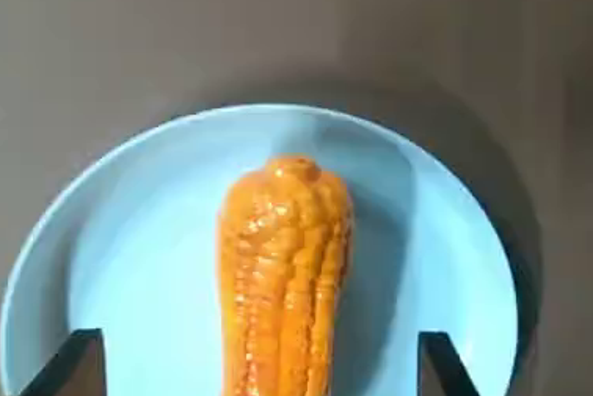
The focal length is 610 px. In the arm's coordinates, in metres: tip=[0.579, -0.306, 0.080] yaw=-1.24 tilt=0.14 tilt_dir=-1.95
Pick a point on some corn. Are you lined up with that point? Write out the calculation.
Corn: at (286, 283)
Spot straight below the gripper: (259, 281)
Offset right in the picture ~ 0.008 m
Offset up in the picture ~ -0.001 m
Picture right, in the arm's axes = (cos(yaw), sin(yaw)) = (cos(-1.24), sin(-1.24)) = (0.325, -0.946)
Picture up, in the arm's axes = (-sin(yaw), cos(yaw)) = (0.946, 0.325)
Move = offset right * picture right + offset up * picture up = 0.008 * (0.325, -0.946) + (-0.001) * (0.946, 0.325) = (0.002, -0.008) m
New position = tip + move = (0.579, -0.306) + (0.002, -0.008) = (0.581, -0.314) m
Distance to move = sqrt(0.002**2 + (-0.008)**2) = 0.008 m
Lined up (within 0.02 m)? 0.008 < 0.02, so yes
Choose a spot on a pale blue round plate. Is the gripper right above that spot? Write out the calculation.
Pale blue round plate: at (440, 253)
Spot straight below the gripper: (259, 281)
Offset right in the picture ~ 0.069 m
Offset up in the picture ~ -0.008 m (measured in the arm's xy plane; from this camera angle, the point appears above the landing spot)
Picture right, in the arm's axes = (cos(yaw), sin(yaw)) = (cos(-1.24), sin(-1.24)) = (0.325, -0.946)
Picture up, in the arm's axes = (-sin(yaw), cos(yaw)) = (0.946, 0.325)
Move = offset right * picture right + offset up * picture up = 0.069 * (0.325, -0.946) + (-0.008) * (0.946, 0.325) = (0.015, -0.068) m
New position = tip + move = (0.579, -0.306) + (0.015, -0.068) = (0.594, -0.374) m
Distance to move = sqrt(0.015**2 + (-0.068)**2) = 0.070 m
Lined up (within 0.02 m)? 0.070 >= 0.02, so no
